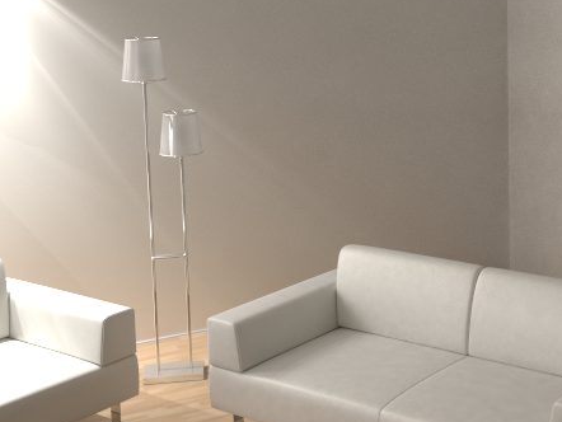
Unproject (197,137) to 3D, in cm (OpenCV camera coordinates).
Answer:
(-39, -35, 540)

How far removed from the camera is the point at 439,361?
4.56 metres

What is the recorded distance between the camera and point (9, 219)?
579 cm

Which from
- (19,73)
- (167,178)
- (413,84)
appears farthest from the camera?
(413,84)

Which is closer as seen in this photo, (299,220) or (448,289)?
(448,289)

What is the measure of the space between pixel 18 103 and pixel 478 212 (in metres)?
2.85

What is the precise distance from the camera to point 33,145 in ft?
18.9

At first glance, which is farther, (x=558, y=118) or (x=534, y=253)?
(x=534, y=253)

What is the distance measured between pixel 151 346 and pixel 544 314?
248 centimetres

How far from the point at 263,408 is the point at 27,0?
2394 millimetres

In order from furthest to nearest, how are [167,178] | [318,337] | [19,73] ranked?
[167,178], [19,73], [318,337]

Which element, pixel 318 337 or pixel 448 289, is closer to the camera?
pixel 448 289

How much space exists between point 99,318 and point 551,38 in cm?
312

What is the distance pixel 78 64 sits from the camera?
5.75m

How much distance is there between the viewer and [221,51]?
6036mm

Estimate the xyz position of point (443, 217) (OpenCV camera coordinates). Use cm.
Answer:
(99, 5, 680)

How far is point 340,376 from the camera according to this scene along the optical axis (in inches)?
176

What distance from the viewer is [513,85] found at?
6.76 m

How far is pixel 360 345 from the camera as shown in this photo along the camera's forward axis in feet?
15.7

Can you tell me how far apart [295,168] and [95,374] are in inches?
77.9

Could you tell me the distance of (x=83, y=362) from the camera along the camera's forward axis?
484 centimetres

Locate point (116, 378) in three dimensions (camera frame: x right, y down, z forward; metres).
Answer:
(-0.67, 0.68, 4.87)

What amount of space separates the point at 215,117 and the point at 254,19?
0.57 m
